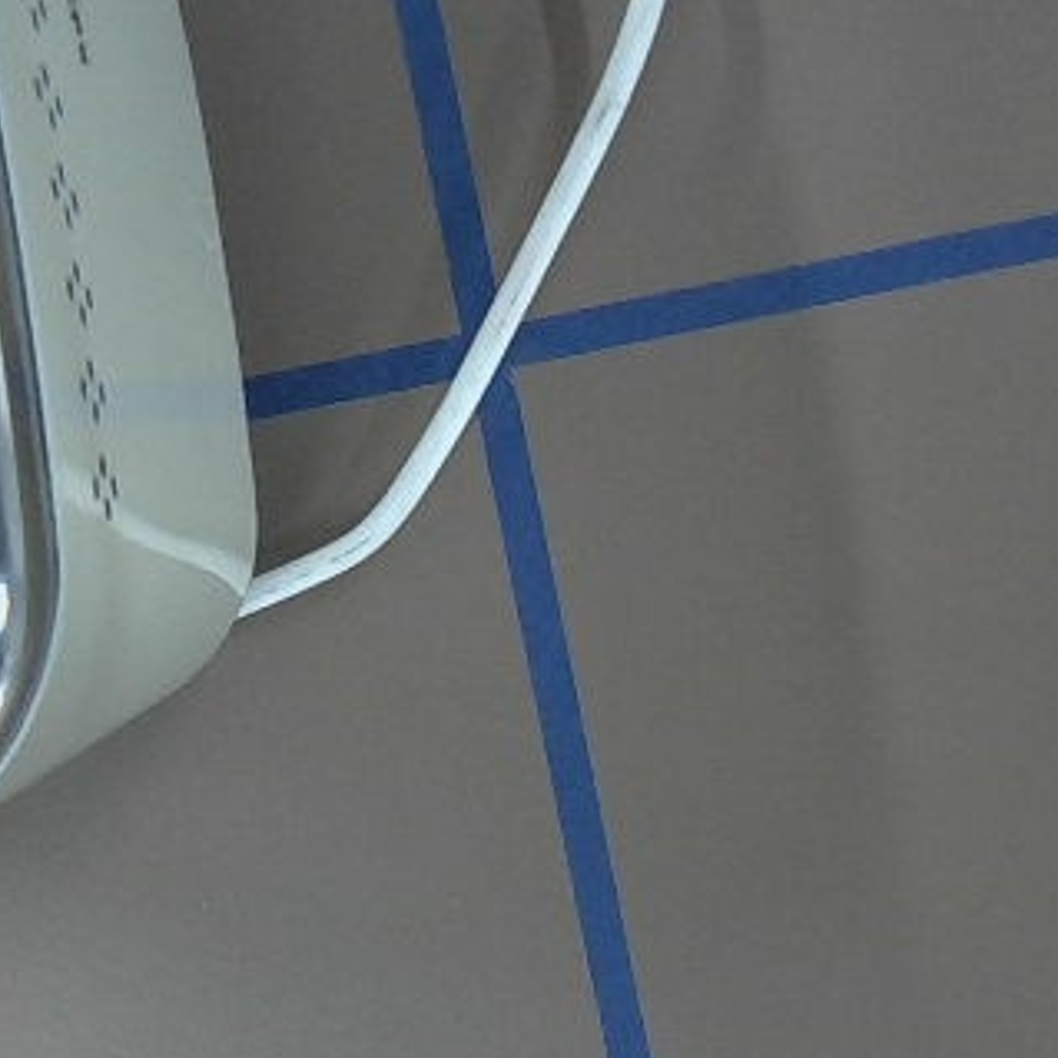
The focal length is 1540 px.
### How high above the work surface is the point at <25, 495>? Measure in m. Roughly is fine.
0.18

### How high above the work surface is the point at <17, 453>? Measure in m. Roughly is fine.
0.18

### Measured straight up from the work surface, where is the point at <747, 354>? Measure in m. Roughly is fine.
0.00

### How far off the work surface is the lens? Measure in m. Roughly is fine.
0.36

